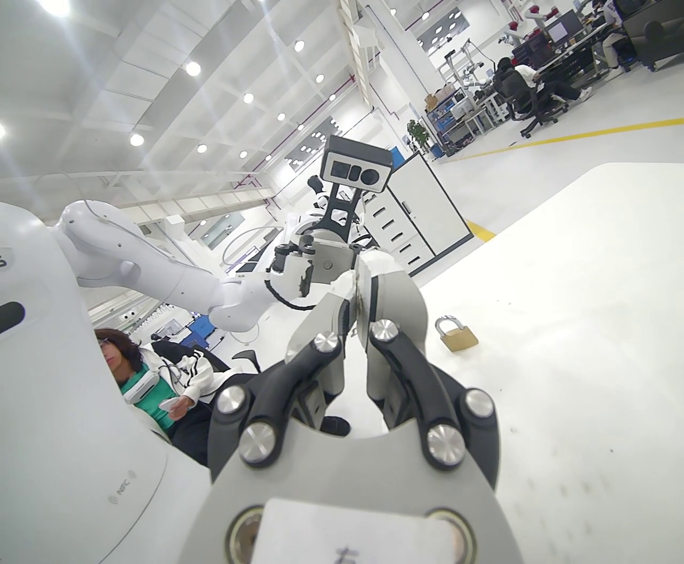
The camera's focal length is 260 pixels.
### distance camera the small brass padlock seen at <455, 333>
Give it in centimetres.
37.3 cm

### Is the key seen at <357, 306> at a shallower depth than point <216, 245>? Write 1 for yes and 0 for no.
1

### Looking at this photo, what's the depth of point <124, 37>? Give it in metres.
2.261 m

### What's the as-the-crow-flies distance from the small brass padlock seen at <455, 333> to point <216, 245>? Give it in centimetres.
579.1 cm

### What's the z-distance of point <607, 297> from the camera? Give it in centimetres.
28.0 cm

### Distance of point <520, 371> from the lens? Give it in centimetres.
28.6 cm

